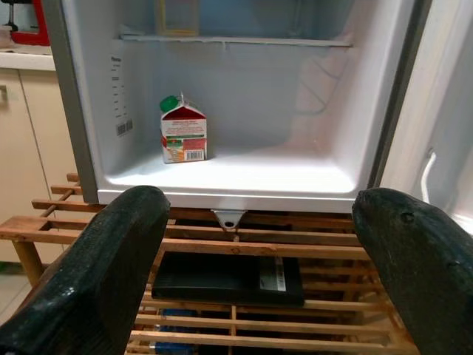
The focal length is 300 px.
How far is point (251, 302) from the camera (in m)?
0.491
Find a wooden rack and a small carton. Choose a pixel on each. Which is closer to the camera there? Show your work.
Wooden rack: pixel (321, 239), depth ≈ 38.7 cm
Small carton: pixel (182, 122), depth ≈ 45.0 cm
Compare the depths: 38.7 < 45.0
Closer to the camera: wooden rack
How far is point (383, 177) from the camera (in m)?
0.355
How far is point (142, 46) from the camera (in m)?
0.486
